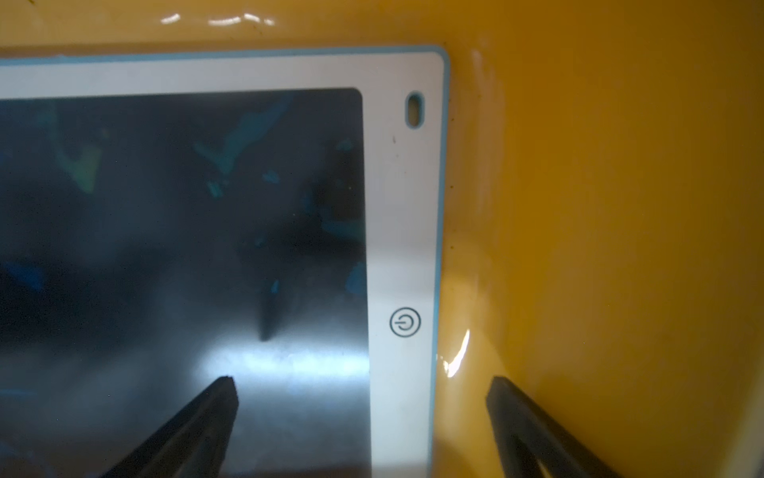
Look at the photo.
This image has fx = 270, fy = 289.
Input: How far should the hand move laterally to line up with the writing tablet @ x=186, y=207?
Output: Left by 5.5 cm.
Input: How far forward until the jaws are level with the writing tablet @ x=186, y=207?
Output: 1.4 cm.
Input: In the tool frame, where vertically is the writing tablet @ x=186, y=207 compared with the gripper's line of pointing?
Output: Up by 5.9 cm.
